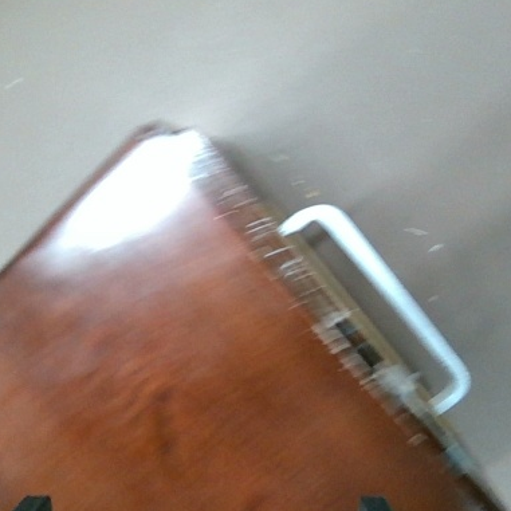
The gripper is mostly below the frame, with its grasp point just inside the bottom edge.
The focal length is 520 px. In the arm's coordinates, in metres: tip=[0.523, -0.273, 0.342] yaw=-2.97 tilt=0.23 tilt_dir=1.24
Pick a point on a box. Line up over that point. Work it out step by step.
Box: at (166, 428)
Where the gripper would land: (247, 353)
Offset right in the image ≈ -0.049 m
Offset up in the image ≈ -0.048 m
Image right, in the arm's axes = (cos(yaw), sin(yaw)) = (cos(-2.97), sin(-2.97)) = (-0.985, -0.171)
Image up, in the arm's axes = (-sin(yaw), cos(yaw)) = (0.171, -0.985)
Move = offset right × image right + offset up × image up = -0.049 × (-0.985, -0.171) + (-0.048) × (0.171, -0.985) = (0.040, 0.056) m
Goal = tip + move = (0.523, -0.273) + (0.040, 0.056) = (0.563, -0.217) m
Distance to move = √(0.040² + 0.056²) = 0.069 m
Lined up already (within 0.02 m)? 0.069 ≥ 0.02, so no
